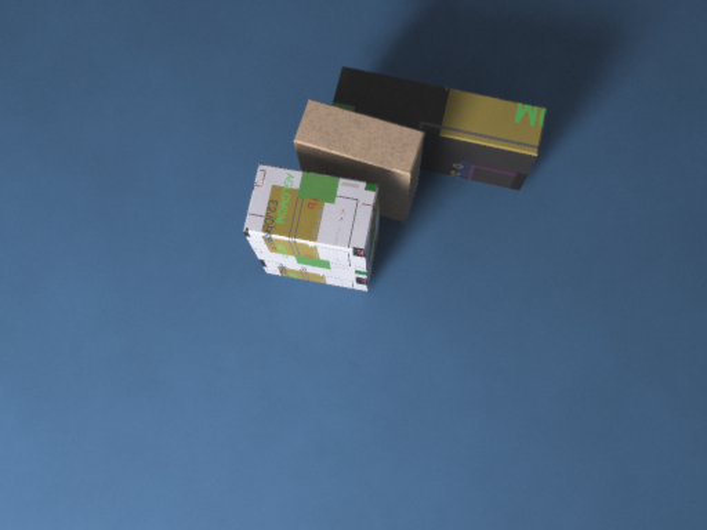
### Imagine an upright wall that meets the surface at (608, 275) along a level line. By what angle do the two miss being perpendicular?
0 deg.

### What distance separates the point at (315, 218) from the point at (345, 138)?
4 cm.

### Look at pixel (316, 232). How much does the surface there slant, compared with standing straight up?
90 deg.

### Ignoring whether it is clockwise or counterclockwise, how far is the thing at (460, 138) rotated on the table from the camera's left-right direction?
14 deg.

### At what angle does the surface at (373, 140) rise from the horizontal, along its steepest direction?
0 deg.

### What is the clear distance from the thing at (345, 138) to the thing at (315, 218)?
1 cm.

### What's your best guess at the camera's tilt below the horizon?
76 deg.

